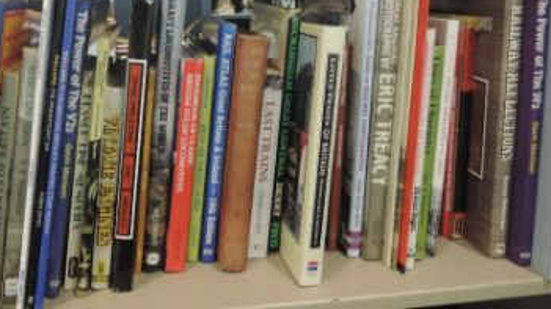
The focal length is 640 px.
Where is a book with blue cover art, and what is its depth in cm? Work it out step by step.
Location: (218, 138)
Endpoints: (206, 261), (228, 22)
Size in pixels = sqrt((228 - 206)**2 + (261 - 22)**2) = 240 px
Real size ~ 23.4 cm
Depth = focal length * real size / size in pixels = 640 * 23.4 / 240 = 62.4 cm
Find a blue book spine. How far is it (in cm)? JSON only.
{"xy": [55, 146], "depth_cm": 57.2}
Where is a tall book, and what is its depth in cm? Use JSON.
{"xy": [35, 151], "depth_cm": 56.3}
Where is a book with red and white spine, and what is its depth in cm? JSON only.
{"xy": [415, 115], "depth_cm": 62.8}
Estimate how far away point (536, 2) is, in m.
0.60
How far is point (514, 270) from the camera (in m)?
0.63
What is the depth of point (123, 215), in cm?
60.3
